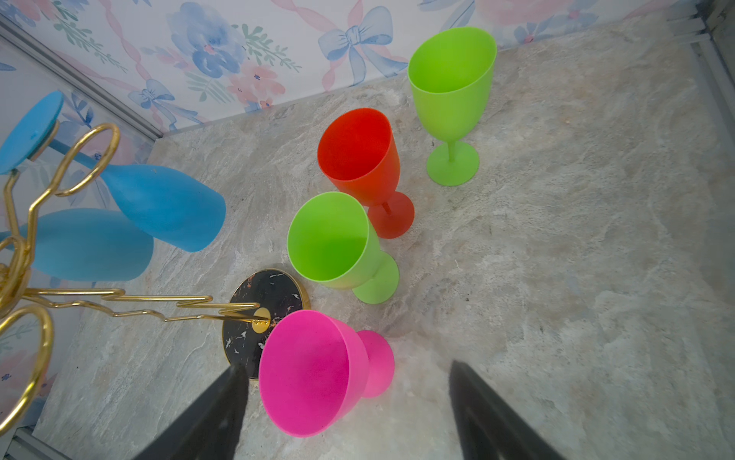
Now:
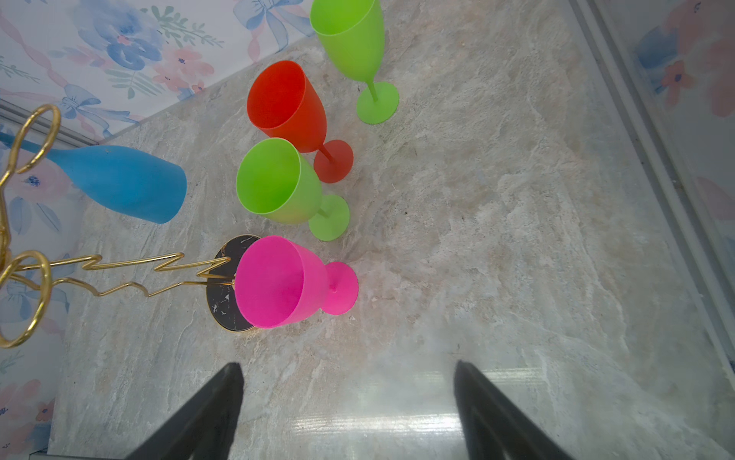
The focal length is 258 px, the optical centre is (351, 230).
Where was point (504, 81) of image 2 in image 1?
[617, 176]
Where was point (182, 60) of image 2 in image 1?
[257, 76]
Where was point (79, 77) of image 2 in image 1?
[161, 73]
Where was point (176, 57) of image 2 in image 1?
[253, 73]
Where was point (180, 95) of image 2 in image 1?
[247, 107]
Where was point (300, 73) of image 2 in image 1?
[386, 128]
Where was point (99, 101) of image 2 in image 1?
[173, 98]
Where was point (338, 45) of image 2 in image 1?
[436, 105]
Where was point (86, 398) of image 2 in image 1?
[83, 389]
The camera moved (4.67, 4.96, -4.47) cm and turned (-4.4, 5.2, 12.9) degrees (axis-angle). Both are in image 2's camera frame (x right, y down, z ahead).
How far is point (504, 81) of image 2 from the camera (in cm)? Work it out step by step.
Same point in image 1: (617, 176)
Lens distortion: small, but non-square pixels can throw off triangulation
Depth by eye: about 38.1 cm
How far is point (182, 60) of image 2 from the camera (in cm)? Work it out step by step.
Same point in image 1: (257, 76)
Lens distortion: small, but non-square pixels can throw off triangulation
Depth by eye: about 57.3 cm
